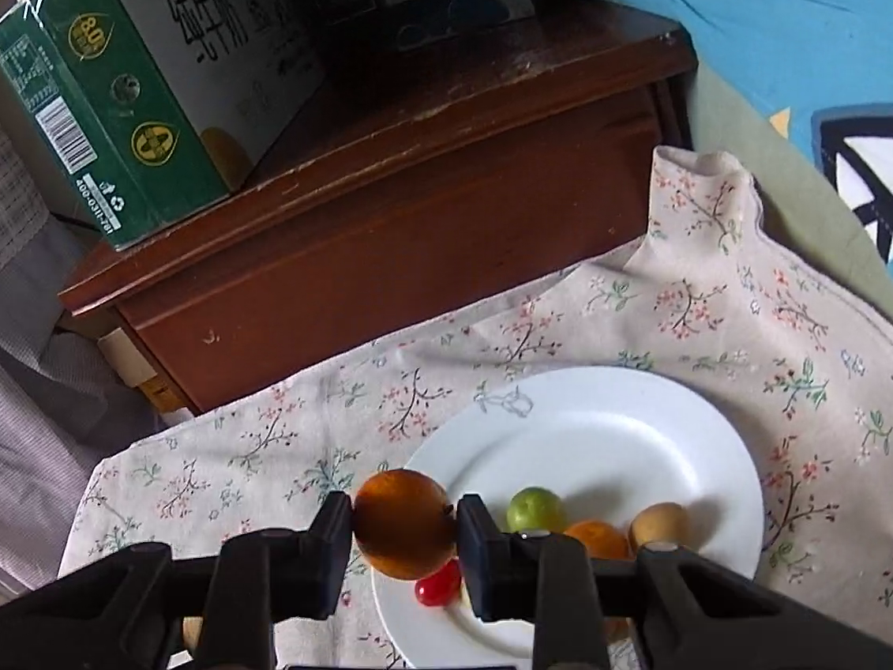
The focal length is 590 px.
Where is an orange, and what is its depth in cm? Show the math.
Pixel: (404, 524)
Edge pixels: (404, 469), (404, 580)
Size in pixels = 580 - 469 = 111 px
Real size: about 2.8 cm
Depth = focal length * real size / size in pixels = 590 * 2.8 / 111 = 14.9 cm
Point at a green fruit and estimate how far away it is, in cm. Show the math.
Pixel: (536, 509)
Edge pixels: (505, 511), (564, 508)
Size in pixels = sqrt((564 - 505)^2 + (511 - 508)^2) = 59 px
Real size: about 2.9 cm
Depth = focal length * real size / size in pixels = 590 * 2.9 / 59 = 29.0 cm
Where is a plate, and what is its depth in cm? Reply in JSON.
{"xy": [605, 422], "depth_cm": 32.3}
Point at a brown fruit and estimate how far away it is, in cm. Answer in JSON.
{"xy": [661, 524], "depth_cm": 24.1}
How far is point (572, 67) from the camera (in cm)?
31.2
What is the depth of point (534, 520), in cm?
27.1
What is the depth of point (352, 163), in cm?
35.2
